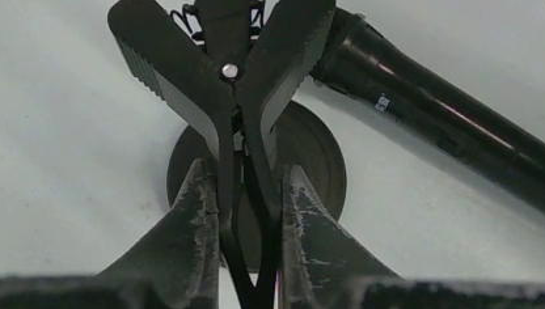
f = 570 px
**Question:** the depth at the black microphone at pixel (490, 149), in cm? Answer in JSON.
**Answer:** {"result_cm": 32.2}

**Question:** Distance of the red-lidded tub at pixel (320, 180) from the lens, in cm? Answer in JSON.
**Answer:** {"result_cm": null}

